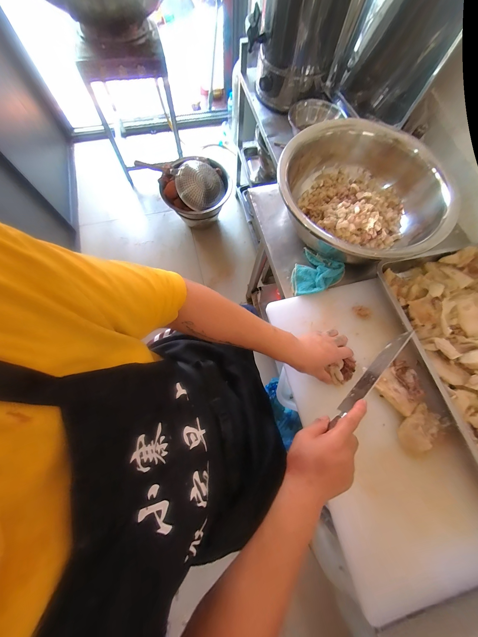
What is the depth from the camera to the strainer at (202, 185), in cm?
130.2
